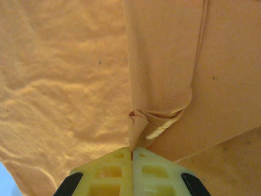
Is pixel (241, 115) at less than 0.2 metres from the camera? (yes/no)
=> Yes.
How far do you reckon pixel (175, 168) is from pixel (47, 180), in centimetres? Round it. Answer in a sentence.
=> Going straight from pixel (175, 168) to pixel (47, 180) covers 19 centimetres.
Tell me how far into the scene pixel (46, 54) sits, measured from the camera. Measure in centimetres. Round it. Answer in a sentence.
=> Pixel (46, 54) sits 19 centimetres from the camera.
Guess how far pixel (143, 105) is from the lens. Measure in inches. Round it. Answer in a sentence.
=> The estimated depth of pixel (143, 105) from the camera is 6 inches.
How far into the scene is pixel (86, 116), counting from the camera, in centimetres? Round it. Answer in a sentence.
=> In this image, the depth of pixel (86, 116) is roughly 17 centimetres.
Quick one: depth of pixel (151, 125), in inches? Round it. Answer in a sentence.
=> In camera coordinates, pixel (151, 125) has a depth of 5 inches.
